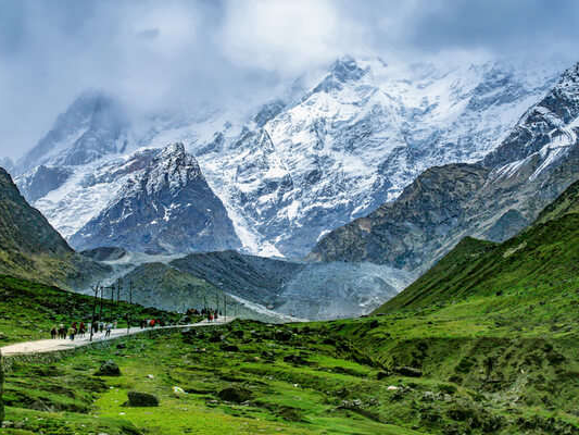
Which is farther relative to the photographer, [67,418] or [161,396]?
[161,396]

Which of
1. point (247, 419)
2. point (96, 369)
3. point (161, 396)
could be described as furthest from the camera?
point (96, 369)

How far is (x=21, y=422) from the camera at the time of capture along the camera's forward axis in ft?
99.4

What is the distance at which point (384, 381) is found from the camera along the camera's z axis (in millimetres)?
71859

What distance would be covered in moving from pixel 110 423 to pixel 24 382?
15613 millimetres

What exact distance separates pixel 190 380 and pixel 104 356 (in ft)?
59.8

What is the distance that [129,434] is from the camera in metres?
32.1

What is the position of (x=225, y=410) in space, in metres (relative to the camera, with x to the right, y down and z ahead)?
(-4.53, 13.68, 46.14)

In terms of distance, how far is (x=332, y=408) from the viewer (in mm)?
53981

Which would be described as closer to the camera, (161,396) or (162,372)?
(161,396)

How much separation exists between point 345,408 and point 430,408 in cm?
764

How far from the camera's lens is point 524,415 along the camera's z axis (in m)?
56.8

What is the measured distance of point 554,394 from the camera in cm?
7720

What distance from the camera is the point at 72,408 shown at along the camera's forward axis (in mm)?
39030

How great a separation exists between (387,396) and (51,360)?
112ft

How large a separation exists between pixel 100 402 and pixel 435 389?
112ft

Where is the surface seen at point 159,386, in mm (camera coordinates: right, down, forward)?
(-11057, 14350, 55422)

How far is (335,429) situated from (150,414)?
12.2 metres

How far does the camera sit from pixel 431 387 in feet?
216

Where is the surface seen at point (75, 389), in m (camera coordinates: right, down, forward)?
(-15.41, 12.41, 47.20)

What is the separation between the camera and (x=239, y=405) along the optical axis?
2017 inches

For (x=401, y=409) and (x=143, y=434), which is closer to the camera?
(x=143, y=434)

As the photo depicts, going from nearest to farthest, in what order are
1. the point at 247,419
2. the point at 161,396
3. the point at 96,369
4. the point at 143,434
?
the point at 143,434
the point at 247,419
the point at 161,396
the point at 96,369
